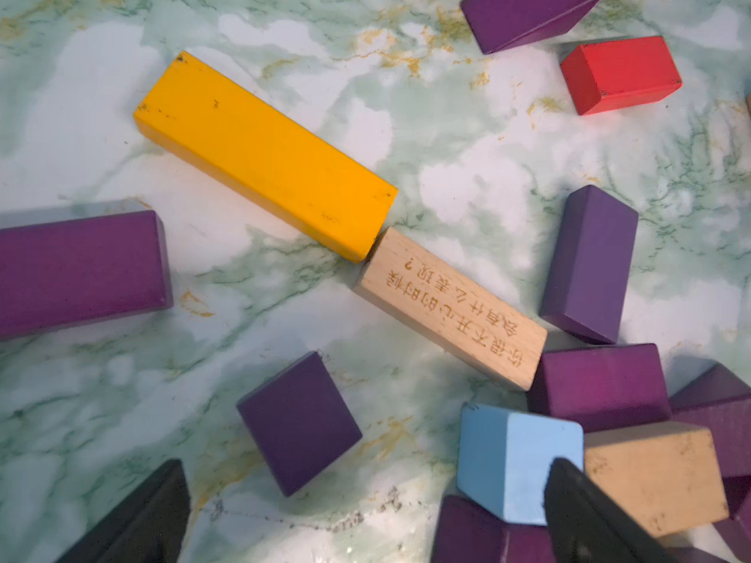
Question: left or right for the pale blue cube near 508,461
Answer: Right.

Question: sideways + vertical offset from gripper axis to the tan block near 446,306
Answer: 3.3 cm right, 0.5 cm up.

Question: Give me the in-plane correction for aiming the gripper at the scuffed yellow bar near 265,154.
Answer: 3.3 cm left, 5.5 cm up.

Question: The small purple cube near 297,423, left of the hand or right of it?
Answer: Left.

